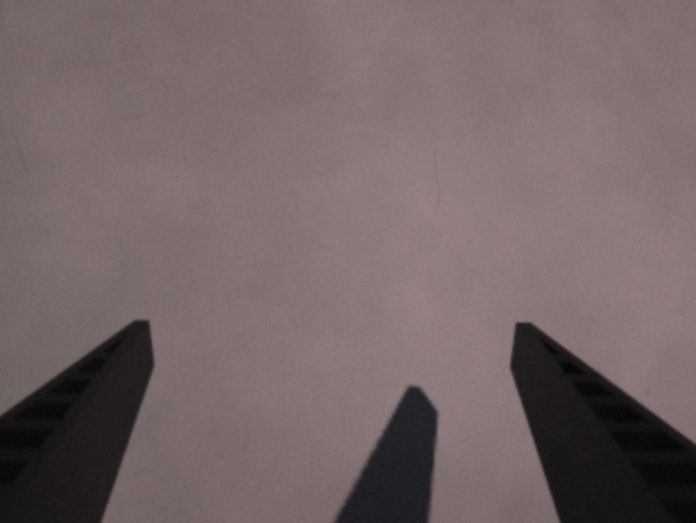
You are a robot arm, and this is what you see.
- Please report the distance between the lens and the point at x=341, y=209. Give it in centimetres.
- Approximately 19.3cm.
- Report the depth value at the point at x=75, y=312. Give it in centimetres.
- About 17.1cm from the camera.
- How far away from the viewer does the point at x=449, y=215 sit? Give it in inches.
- I'd say 7.8in.
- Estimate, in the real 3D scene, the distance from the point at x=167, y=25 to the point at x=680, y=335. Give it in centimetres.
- My estimate is 18.5cm.
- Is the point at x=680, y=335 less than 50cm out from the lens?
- yes
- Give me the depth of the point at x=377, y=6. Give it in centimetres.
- About 21.8cm.
